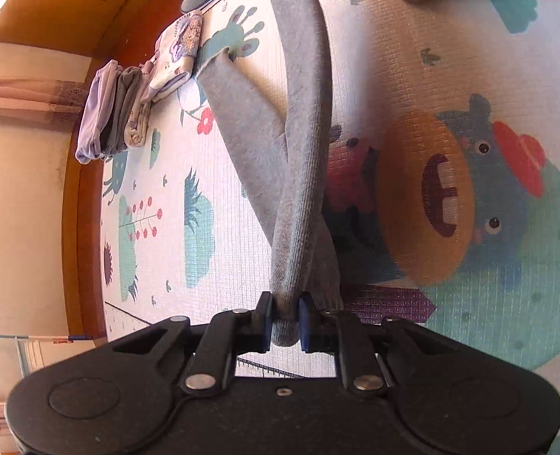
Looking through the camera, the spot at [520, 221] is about 7.5 in away.
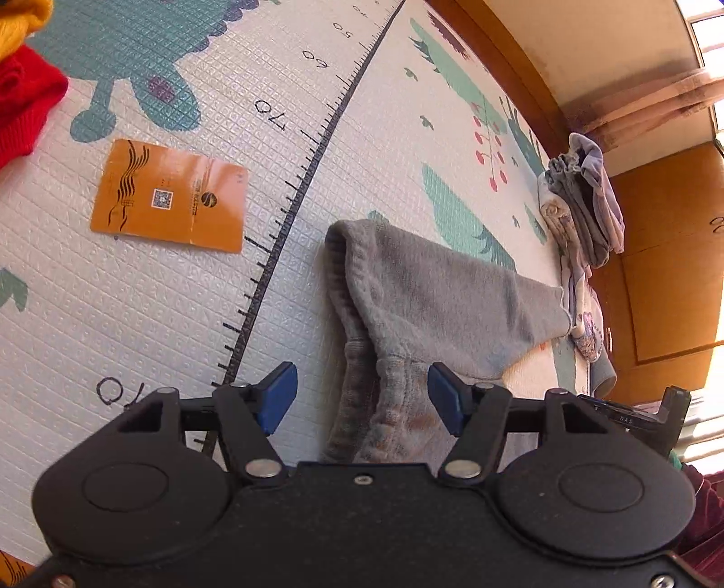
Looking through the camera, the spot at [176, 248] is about 6.1 in away.
